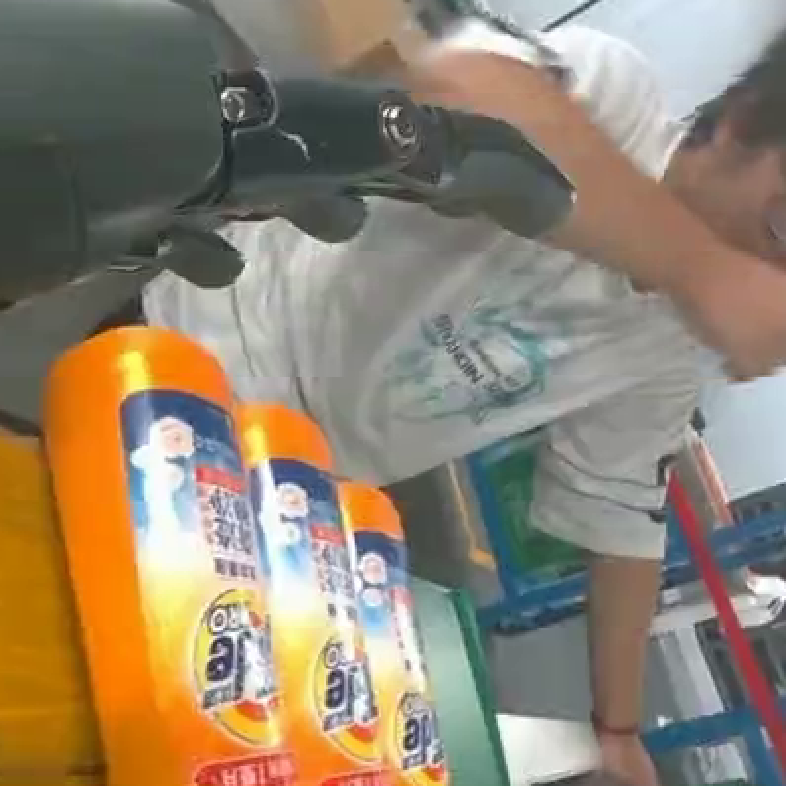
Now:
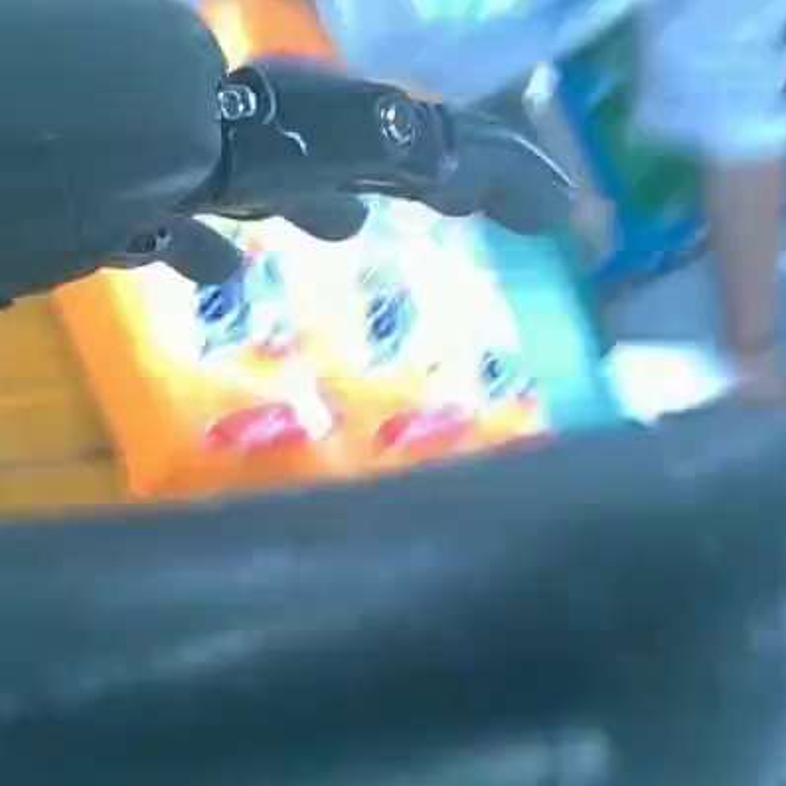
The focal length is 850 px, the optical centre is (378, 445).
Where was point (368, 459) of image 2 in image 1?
out of view
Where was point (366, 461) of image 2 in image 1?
out of view
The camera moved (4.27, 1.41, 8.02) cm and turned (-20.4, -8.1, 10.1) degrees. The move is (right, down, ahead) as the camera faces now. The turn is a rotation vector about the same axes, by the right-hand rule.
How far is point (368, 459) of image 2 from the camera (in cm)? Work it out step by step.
Match in image 1: out of view, so can't triangulate
Estimated depth ≈ 29.1 cm
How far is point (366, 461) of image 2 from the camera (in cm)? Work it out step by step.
Match in image 1: out of view, so can't triangulate
Estimated depth ≈ 29.1 cm
